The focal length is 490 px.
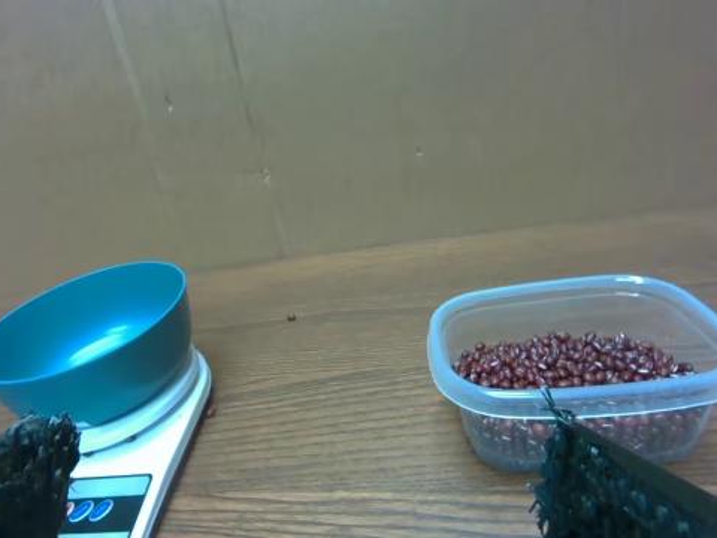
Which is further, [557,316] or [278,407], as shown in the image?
[278,407]

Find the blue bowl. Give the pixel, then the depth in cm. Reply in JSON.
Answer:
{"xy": [84, 342], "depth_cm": 42.6}

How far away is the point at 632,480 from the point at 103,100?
2.181 ft

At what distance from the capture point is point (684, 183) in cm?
57.4

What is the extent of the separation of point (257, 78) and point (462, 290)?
1.101 feet

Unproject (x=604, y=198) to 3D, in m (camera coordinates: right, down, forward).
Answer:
(0.283, -0.083, 0.588)

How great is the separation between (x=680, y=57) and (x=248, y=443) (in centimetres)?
56.0

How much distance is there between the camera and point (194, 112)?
0.579 m

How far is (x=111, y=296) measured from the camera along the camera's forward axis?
43.5cm

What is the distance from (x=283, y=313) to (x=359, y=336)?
0.346 ft

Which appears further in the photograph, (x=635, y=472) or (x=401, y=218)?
(x=401, y=218)

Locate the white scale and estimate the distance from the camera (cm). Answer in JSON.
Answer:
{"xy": [124, 486], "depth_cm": 30.7}

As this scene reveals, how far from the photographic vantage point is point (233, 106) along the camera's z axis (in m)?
0.573

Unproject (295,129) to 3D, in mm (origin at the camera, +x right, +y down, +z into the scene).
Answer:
(-77, -168, 579)

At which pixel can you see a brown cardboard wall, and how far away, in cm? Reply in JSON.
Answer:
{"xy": [439, 103], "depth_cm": 55.6}

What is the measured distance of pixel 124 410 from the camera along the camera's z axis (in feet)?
1.092

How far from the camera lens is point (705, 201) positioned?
1.905ft

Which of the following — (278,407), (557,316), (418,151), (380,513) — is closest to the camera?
(380,513)

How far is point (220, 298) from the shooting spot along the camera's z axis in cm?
57.8

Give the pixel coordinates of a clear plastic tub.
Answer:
(587,363)

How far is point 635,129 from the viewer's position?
21.81 inches
